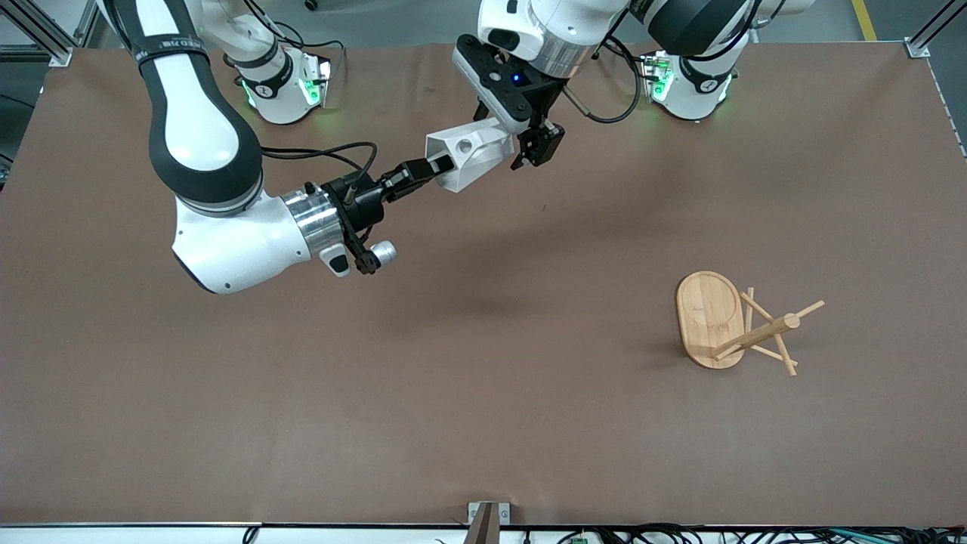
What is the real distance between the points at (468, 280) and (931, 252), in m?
1.076
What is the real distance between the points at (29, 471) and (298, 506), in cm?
56.7
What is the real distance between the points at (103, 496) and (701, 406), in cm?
123.5
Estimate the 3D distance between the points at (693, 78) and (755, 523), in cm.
97.5
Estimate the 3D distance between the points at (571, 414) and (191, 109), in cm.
85.3
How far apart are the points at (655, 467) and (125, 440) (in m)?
1.093
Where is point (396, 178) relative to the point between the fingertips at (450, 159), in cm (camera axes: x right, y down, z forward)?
-6.4, 4.3, -8.0
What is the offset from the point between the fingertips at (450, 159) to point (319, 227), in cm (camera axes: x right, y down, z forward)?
-15.1, 11.0, -11.9
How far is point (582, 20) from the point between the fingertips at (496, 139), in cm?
25.7
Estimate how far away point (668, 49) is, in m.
0.515
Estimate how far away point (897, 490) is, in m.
0.965
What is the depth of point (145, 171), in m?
1.257
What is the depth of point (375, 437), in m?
1.023
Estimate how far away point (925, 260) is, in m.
1.138
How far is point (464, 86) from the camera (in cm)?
132.0
